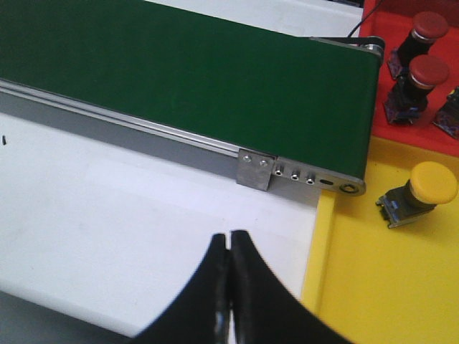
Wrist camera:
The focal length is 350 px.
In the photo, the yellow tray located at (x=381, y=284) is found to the right of the gripper.
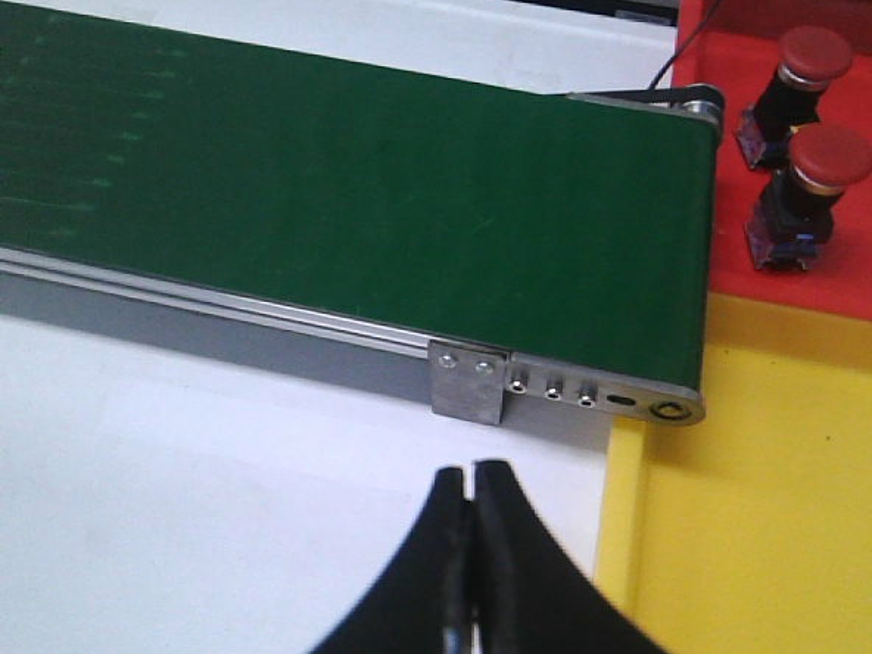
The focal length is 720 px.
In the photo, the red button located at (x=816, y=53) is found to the right of the gripper.
